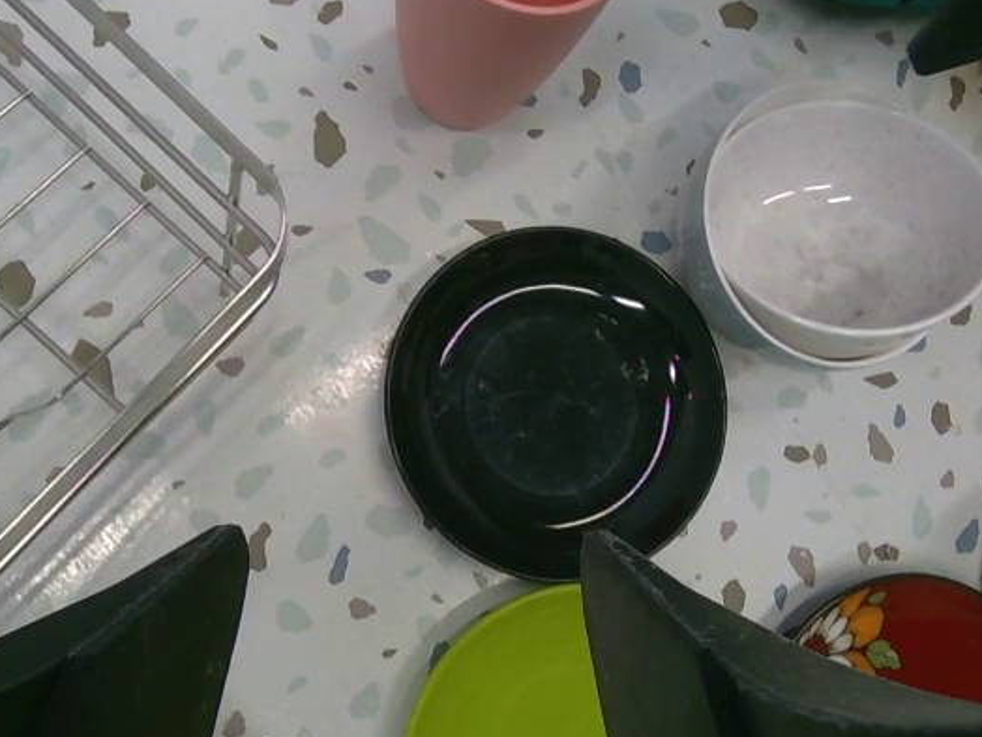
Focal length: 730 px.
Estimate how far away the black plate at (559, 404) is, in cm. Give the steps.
Actual size ≈ 14.9 cm
Edge pixels: (394, 456), (713, 346)
Apparent size = √((713 - 394)² + (456 - 346)²) = 337 px
Distance = focal length · actual size / apparent size = 730 · 14.9 / 337 = 32.3 cm
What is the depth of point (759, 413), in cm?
34.5
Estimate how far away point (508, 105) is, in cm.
30.5
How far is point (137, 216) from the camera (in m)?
0.300
